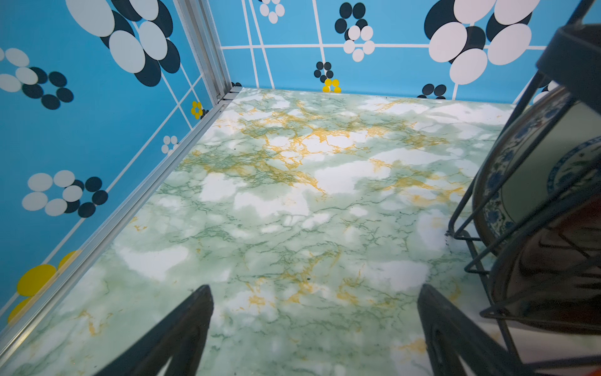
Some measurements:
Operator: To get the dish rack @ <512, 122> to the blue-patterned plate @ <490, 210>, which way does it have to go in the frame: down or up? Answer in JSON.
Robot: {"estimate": "down"}
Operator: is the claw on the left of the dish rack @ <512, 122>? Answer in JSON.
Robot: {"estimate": true}
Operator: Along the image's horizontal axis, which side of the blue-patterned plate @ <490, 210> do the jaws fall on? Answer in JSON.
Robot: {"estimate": "left"}
